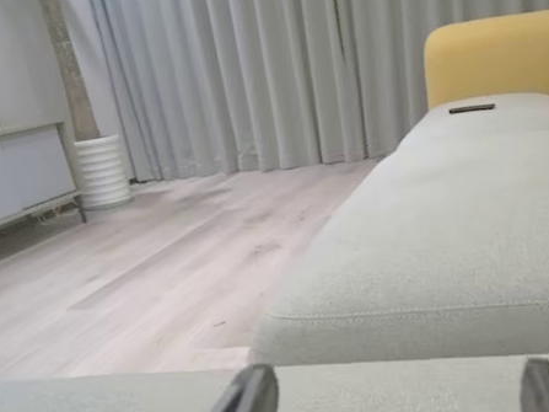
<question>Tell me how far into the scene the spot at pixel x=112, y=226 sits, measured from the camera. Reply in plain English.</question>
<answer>3.16 meters.</answer>
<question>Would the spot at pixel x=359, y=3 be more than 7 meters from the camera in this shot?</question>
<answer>No.</answer>
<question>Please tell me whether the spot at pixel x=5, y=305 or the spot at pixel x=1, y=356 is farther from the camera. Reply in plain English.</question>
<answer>I think the spot at pixel x=5, y=305.</answer>
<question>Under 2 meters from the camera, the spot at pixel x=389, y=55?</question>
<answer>No.</answer>
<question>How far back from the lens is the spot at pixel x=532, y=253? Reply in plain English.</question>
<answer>0.64 meters or so.</answer>
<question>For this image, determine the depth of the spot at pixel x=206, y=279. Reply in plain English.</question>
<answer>Somewhere near 2.01 meters.</answer>
